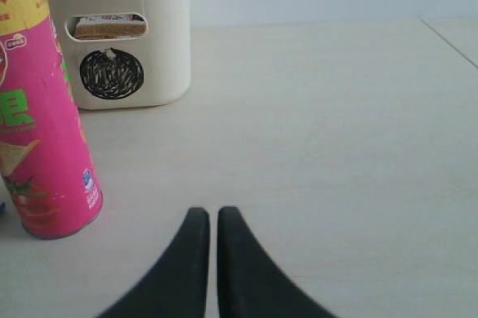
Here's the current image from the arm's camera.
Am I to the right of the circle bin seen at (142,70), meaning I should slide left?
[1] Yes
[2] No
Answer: 1
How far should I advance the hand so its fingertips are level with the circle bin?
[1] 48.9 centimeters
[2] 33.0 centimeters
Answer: 2
